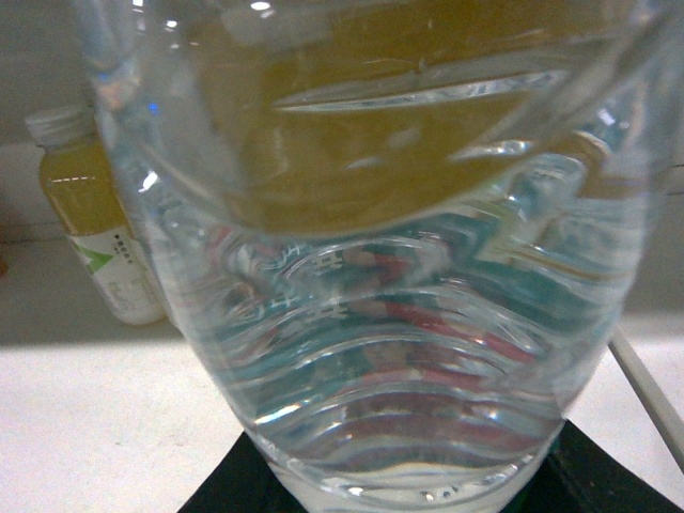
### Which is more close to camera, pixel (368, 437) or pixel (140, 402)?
Comparing pixel (368, 437) and pixel (140, 402), the smaller distance from the camera belongs to pixel (368, 437).

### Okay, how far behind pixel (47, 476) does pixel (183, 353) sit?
The difference in camera distance, pixel (183, 353) minus pixel (47, 476), is 0.078 m.

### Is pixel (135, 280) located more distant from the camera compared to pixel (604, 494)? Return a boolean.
true

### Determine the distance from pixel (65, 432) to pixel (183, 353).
The straight-line distance between pixel (65, 432) and pixel (183, 353) is 0.091 m.

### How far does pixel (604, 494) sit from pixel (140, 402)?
The vector from pixel (140, 402) to pixel (604, 494) has a length of 0.315 m.

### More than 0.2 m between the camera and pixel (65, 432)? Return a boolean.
true

